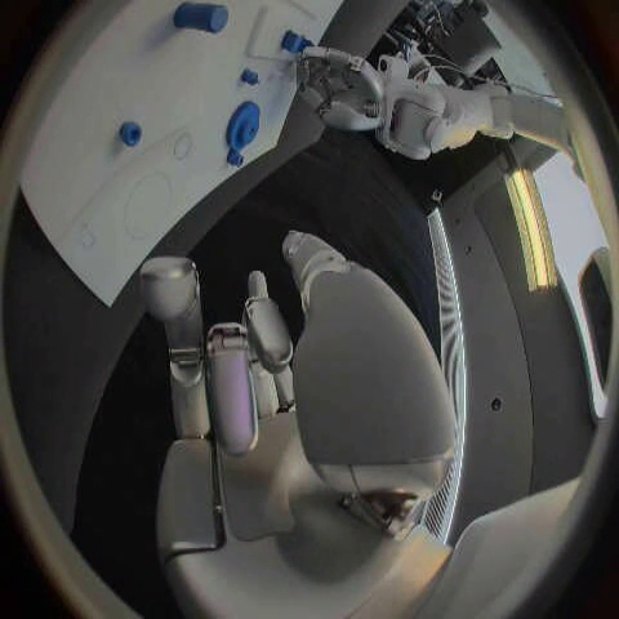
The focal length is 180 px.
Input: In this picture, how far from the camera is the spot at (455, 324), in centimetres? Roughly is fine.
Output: 123 centimetres.
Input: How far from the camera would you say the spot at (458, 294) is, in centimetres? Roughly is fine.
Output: 131 centimetres.
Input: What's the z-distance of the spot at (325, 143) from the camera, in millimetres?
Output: 1283 millimetres.
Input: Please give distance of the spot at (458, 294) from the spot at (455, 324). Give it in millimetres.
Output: 270 millimetres.
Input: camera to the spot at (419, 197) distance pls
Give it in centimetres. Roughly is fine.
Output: 208 centimetres.
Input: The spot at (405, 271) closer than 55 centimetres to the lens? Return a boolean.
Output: False
